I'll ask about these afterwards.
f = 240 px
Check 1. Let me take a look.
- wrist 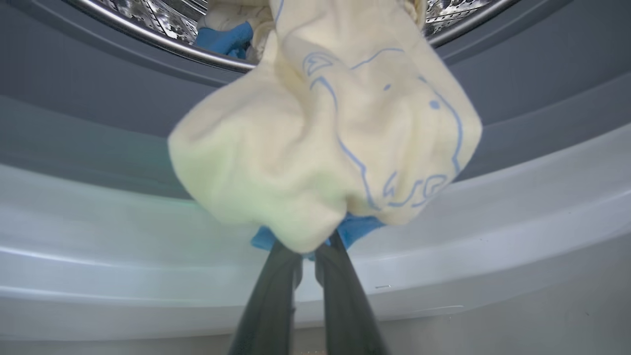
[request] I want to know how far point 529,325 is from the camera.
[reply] 367mm
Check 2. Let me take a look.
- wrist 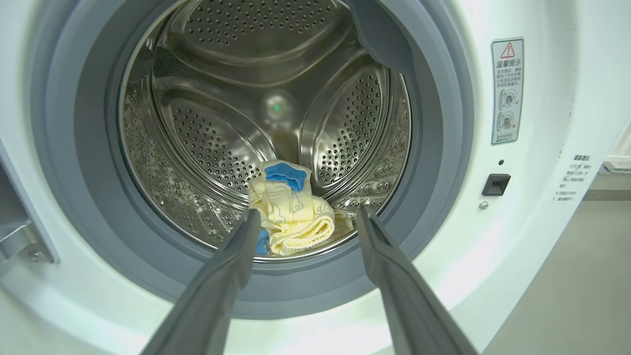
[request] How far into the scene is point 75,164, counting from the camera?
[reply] 161mm
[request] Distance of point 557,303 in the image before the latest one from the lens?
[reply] 398mm
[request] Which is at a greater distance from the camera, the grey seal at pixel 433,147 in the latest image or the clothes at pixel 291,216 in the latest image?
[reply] the clothes
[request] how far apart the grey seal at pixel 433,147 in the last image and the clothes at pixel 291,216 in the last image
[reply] 230mm
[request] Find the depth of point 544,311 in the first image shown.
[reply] 385mm
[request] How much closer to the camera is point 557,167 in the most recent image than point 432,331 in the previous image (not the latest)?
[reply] 152mm
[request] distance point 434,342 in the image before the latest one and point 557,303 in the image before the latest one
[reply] 266mm
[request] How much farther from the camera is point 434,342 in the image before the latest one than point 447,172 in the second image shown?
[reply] 136mm
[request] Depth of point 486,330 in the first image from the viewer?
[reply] 353mm
